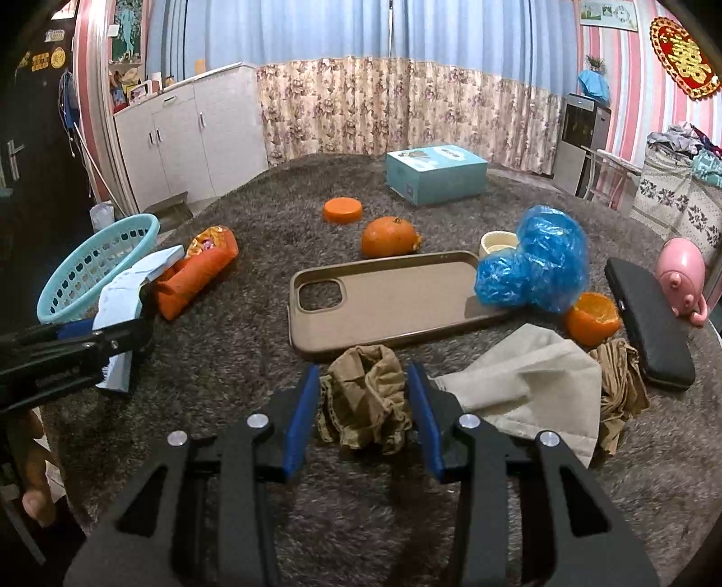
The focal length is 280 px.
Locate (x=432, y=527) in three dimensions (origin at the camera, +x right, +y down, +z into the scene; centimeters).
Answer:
(2.9, 9.4, 8.3)

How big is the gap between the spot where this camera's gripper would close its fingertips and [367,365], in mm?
8

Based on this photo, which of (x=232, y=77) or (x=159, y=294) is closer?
(x=159, y=294)

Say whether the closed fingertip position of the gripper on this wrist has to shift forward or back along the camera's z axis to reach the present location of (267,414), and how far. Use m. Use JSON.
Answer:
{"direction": "back", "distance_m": 0.050}

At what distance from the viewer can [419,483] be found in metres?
0.100

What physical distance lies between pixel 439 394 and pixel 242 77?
1780mm

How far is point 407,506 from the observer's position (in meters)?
0.091

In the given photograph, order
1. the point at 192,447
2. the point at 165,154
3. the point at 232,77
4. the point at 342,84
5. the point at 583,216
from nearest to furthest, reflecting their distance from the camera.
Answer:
the point at 192,447 < the point at 583,216 < the point at 232,77 < the point at 165,154 < the point at 342,84

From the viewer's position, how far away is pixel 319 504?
0.307 feet

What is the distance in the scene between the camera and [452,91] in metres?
1.783

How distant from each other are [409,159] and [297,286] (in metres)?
0.204

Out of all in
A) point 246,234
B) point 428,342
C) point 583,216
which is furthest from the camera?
point 583,216

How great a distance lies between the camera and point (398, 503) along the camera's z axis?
0.093 metres

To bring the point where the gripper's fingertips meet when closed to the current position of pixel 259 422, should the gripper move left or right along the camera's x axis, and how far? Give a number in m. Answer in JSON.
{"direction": "left", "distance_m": 0.031}

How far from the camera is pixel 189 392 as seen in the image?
134mm

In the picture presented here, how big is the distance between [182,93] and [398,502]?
193.4 centimetres

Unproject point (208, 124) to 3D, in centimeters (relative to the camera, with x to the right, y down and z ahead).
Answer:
(-91.3, -103.6, 124.5)

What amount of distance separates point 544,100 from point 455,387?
3.013 m

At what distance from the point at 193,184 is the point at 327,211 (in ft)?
5.677

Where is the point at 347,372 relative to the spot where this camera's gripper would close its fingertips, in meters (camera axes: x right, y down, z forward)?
(-0.007, -0.004, -0.012)

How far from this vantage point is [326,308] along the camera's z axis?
183 mm

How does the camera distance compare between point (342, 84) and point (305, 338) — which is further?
point (342, 84)

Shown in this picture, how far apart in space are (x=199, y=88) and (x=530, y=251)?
182.5cm

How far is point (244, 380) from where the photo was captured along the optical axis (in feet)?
0.468

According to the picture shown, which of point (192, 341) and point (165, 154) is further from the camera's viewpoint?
point (165, 154)

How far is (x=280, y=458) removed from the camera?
0.062m

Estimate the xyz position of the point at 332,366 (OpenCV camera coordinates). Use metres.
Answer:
(-0.013, 0.031, 0.120)
